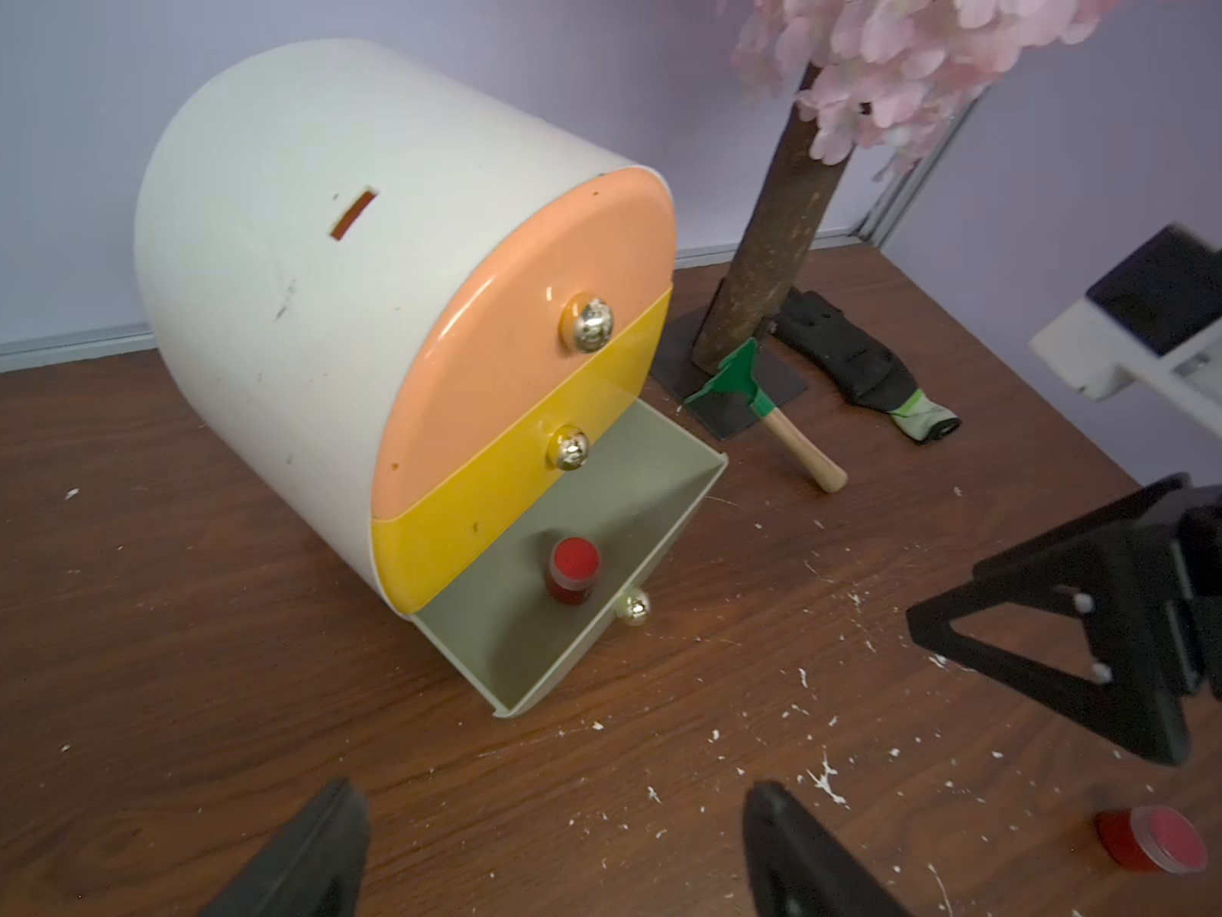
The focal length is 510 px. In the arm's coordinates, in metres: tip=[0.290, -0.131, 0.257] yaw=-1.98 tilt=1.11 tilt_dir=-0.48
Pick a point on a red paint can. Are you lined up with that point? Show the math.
Red paint can: at (573, 570)
Spot straight below the gripper: (487, 871)
Error right in the picture ≈ 0.044 m
Error up in the picture ≈ 0.148 m
Picture right, in the arm's axes = (cos(yaw), sin(yaw)) = (cos(-1.98), sin(-1.98)) = (-0.398, -0.917)
Picture up, in the arm's axes = (-sin(yaw), cos(yaw)) = (0.917, -0.398)
Move = error right × picture right + error up × picture up = 0.044 × (-0.398, -0.917) + 0.148 × (0.917, -0.398) = (0.118, -0.099) m
New position = tip + move = (0.290, -0.131) + (0.118, -0.099) = (0.408, -0.230) m
Length of the move = √(0.118² + (-0.099)²) = 0.154 m
Lined up (within 0.02 m)? 0.154 ≥ 0.02, so no
